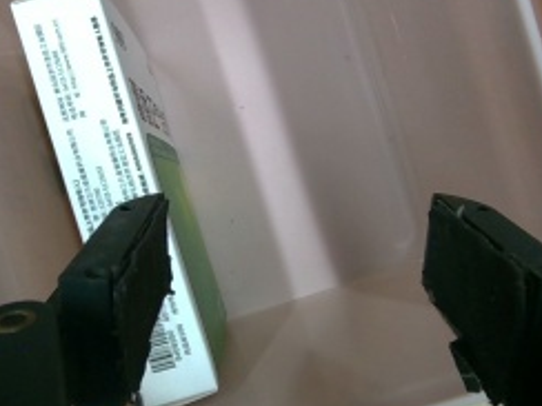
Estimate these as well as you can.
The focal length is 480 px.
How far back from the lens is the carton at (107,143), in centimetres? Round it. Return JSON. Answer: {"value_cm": 15}
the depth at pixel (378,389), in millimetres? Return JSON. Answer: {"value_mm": 140}
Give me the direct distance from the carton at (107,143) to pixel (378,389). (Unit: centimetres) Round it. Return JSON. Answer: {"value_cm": 11}
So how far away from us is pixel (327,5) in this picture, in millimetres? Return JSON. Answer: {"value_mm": 246}
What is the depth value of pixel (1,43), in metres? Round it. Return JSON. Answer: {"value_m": 0.17}
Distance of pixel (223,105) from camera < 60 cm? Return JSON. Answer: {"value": true}
